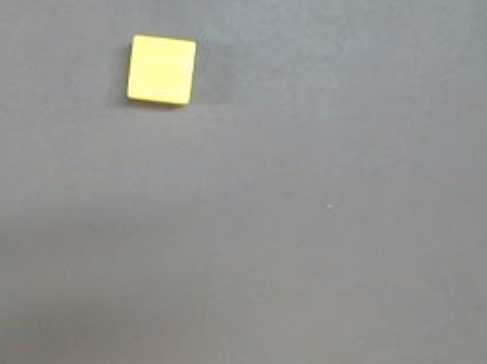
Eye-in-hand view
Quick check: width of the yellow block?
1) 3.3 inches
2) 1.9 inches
2)
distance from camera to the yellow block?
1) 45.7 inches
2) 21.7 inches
2)
